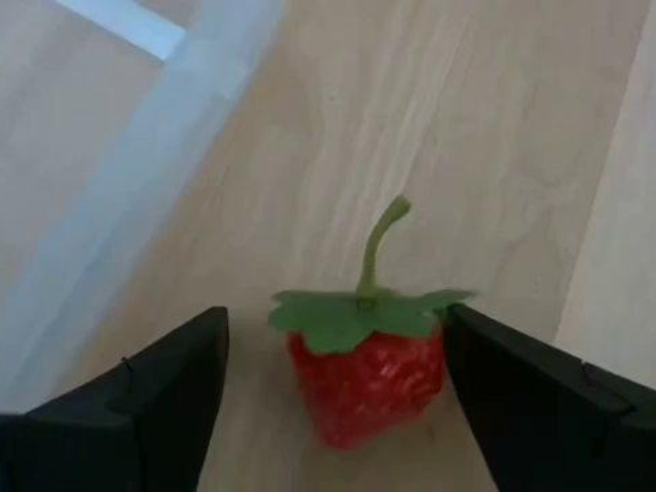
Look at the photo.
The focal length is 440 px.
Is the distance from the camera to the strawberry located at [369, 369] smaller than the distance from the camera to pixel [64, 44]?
yes
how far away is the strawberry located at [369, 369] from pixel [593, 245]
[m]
0.070 m
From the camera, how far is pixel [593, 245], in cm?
11.6 cm
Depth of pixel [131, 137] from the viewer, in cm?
11.9 cm
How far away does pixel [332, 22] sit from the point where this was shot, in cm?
12.9 cm
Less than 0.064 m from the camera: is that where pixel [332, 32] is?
no
